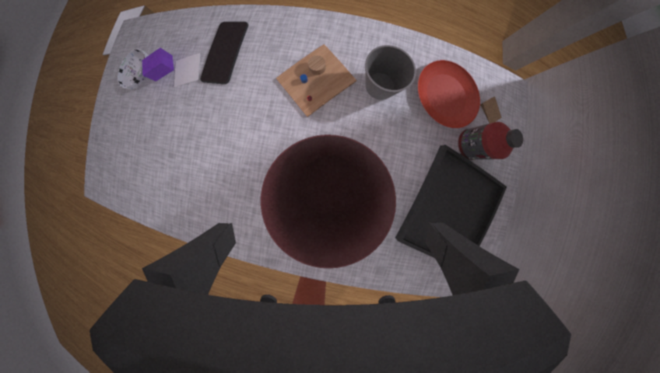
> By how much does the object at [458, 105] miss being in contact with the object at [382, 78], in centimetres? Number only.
3.9
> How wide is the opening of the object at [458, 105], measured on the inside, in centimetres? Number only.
14.5
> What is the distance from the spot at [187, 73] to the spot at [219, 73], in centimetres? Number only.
9.1
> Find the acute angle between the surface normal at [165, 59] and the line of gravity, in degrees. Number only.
90
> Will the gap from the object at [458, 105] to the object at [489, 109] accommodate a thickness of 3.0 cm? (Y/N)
N.
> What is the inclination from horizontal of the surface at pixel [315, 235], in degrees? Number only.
88
